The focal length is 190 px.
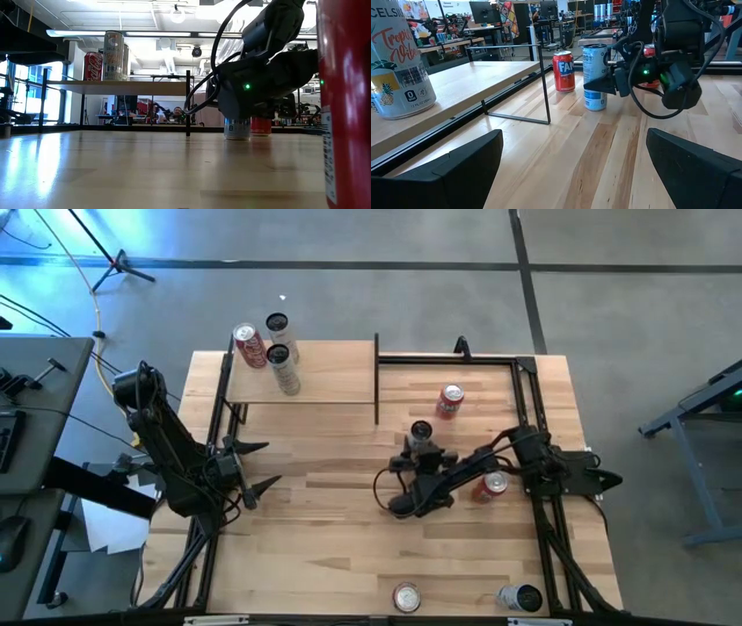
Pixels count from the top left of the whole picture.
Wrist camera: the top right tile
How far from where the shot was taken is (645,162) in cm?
30.4

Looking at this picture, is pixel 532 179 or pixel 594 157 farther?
pixel 594 157

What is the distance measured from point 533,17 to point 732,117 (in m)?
4.331

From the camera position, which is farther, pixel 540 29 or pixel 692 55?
pixel 540 29

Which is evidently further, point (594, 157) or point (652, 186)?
point (594, 157)

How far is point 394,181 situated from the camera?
0.044m

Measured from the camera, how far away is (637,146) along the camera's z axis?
340 millimetres

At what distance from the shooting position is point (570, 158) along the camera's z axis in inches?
12.96

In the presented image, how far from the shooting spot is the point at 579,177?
29.0 cm

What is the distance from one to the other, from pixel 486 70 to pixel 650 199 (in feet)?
1.122

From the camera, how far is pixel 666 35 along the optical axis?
342 millimetres

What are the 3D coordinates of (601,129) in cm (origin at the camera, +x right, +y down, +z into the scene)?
(9.4, 5.0, 40.3)

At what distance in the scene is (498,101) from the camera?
0.596 meters

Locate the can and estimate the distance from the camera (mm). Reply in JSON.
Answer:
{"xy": [595, 75], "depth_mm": 443}

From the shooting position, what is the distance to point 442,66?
301.0 centimetres

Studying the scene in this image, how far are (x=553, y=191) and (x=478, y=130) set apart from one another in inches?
10.39

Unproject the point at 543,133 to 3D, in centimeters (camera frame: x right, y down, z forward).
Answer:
(-3.0, 5.9, 41.1)

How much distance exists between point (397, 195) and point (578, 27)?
14.511 feet
